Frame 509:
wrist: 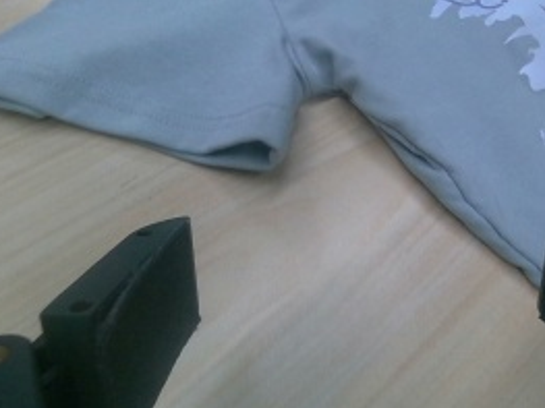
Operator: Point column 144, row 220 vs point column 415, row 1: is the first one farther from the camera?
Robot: no
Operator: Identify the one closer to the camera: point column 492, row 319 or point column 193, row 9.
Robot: point column 492, row 319
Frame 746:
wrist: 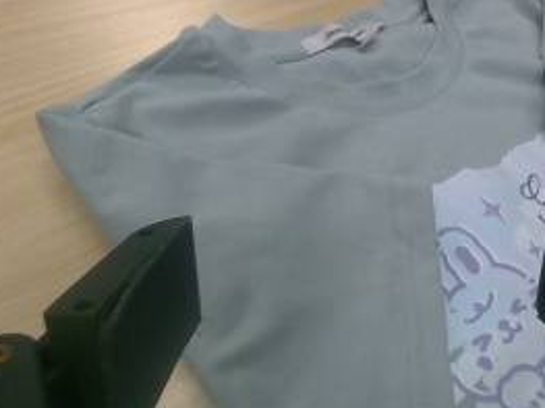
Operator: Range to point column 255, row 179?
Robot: roughly 20.4 centimetres
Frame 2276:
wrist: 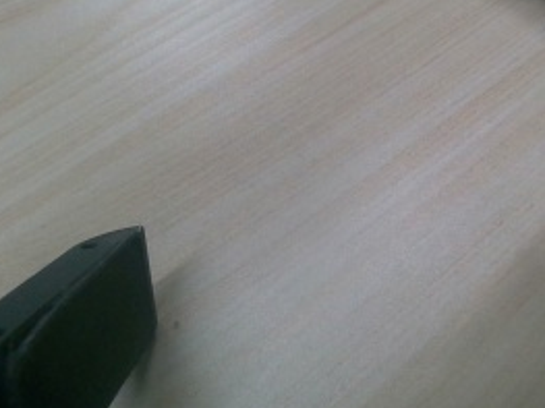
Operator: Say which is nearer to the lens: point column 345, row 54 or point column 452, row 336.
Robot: point column 452, row 336
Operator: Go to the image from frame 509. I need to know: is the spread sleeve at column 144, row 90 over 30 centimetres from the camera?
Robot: no
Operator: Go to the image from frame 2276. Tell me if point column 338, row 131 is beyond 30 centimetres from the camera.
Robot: no
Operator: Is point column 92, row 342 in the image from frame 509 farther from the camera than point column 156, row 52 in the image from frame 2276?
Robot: no
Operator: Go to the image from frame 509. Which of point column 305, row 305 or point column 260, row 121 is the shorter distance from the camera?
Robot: point column 305, row 305
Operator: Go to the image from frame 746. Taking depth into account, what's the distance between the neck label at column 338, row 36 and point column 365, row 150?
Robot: roughly 7.7 centimetres
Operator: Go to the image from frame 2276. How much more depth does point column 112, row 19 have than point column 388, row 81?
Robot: roughly 2.3 centimetres
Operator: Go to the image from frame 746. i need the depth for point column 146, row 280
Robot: roughly 7.6 centimetres
